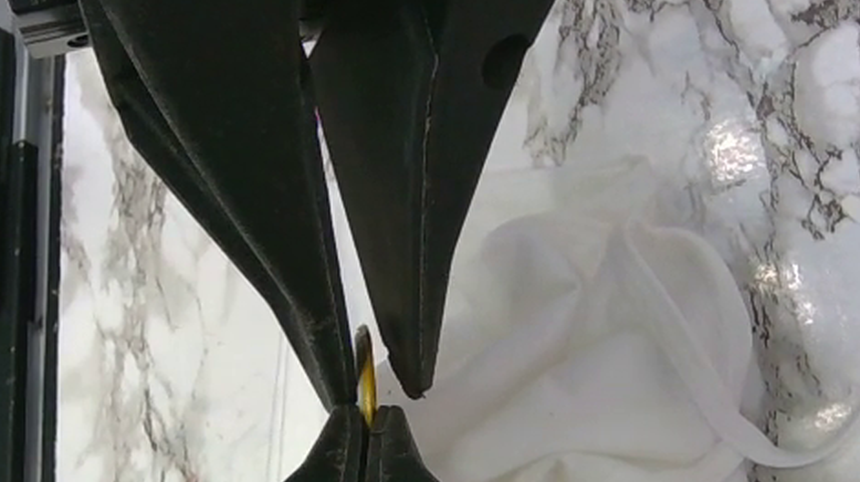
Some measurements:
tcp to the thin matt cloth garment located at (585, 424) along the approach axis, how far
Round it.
Roughly 2 centimetres
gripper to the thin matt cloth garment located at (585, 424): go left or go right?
Right
